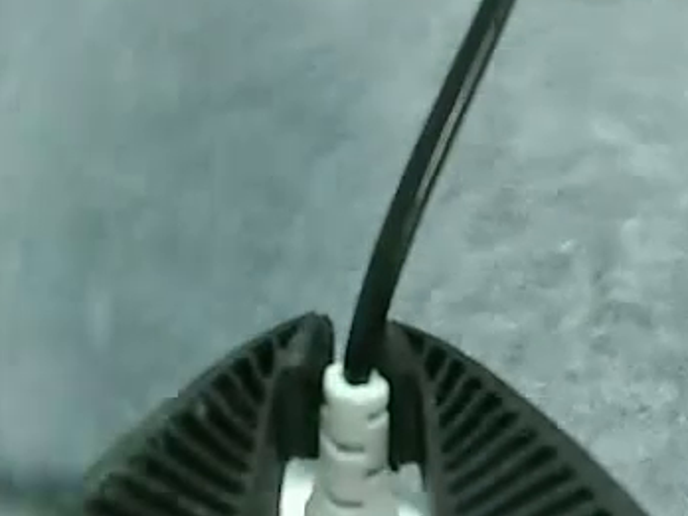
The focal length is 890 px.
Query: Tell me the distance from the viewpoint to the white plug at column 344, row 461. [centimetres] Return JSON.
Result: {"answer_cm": 11.7}
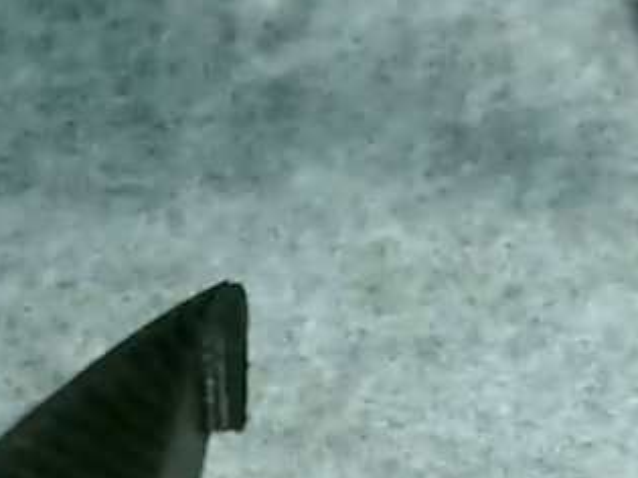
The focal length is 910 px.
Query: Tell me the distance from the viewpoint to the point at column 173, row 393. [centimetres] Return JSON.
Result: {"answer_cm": 10.4}
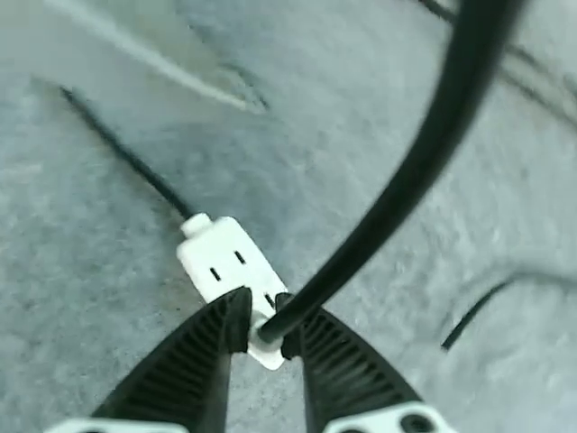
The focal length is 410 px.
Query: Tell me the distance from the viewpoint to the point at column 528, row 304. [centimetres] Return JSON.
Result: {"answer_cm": 21.9}
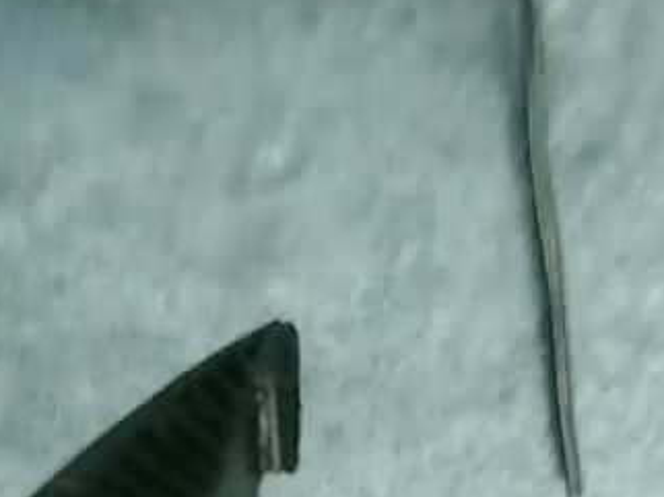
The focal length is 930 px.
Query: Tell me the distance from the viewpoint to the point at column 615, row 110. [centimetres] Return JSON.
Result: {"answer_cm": 17.3}
